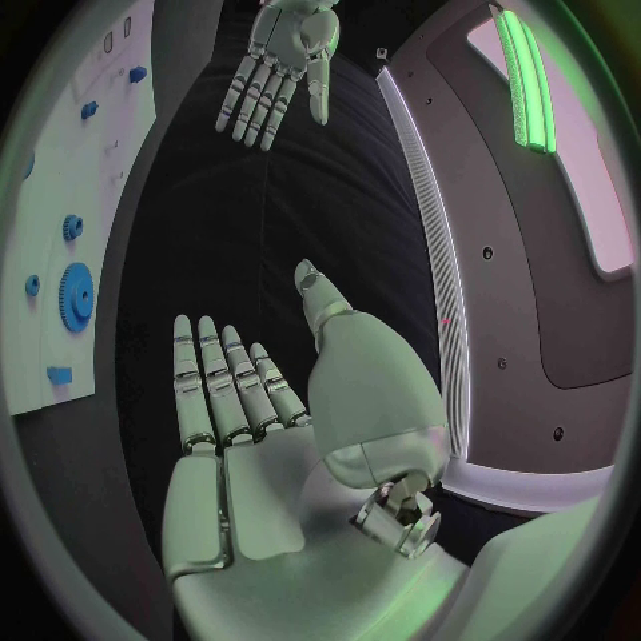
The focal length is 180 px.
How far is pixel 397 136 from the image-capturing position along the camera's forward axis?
1.424m

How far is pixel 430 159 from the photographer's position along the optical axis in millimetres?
1157

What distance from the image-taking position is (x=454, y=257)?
3.486 feet

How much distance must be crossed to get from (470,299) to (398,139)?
149.3 centimetres

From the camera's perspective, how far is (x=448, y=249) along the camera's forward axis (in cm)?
106.8

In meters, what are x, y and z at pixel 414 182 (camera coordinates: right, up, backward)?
(0.912, 1.015, -1.324)

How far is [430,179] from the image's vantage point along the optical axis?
1.186m

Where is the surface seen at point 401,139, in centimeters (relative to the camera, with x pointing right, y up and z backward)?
(89.5, 150.8, -139.0)

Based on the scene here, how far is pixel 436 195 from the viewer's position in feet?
3.809

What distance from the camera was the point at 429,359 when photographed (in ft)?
3.155

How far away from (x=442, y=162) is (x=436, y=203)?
0.323m

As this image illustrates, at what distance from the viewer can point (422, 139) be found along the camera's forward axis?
46.60 inches
